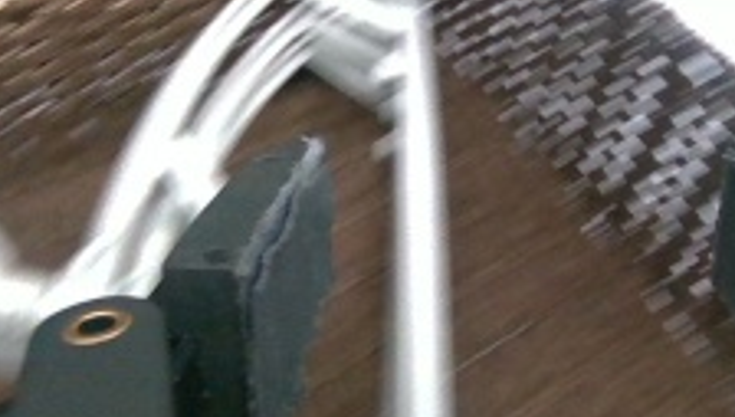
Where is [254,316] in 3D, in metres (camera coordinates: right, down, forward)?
(-0.011, 0.011, 0.074)

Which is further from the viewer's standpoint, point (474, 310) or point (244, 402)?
point (474, 310)

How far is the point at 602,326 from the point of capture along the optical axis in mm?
275

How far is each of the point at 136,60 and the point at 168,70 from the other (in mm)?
17

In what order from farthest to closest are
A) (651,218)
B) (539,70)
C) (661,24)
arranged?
(539,70)
(651,218)
(661,24)

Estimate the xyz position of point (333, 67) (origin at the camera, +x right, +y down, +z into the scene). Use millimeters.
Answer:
(-14, -63, 317)

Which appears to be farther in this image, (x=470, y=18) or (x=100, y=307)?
(x=470, y=18)

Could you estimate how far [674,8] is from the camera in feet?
0.674

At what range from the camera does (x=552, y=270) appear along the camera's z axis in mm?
289

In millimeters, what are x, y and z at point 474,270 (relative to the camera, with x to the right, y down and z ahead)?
(44, 25, 290)

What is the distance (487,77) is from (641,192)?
0.318 feet

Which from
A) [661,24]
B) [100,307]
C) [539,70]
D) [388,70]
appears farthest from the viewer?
[388,70]

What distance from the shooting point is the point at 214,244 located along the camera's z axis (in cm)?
7.5

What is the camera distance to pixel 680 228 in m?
0.248

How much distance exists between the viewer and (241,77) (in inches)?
11.26

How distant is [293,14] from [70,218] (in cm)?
12.3

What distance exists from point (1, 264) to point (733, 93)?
0.889 feet

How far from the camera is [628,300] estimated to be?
28.0cm

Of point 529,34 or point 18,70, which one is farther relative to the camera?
point 18,70

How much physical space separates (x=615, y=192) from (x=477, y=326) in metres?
0.076

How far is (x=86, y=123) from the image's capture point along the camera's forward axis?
33.1 centimetres

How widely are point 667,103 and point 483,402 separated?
0.125m

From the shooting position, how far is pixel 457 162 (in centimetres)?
31.8
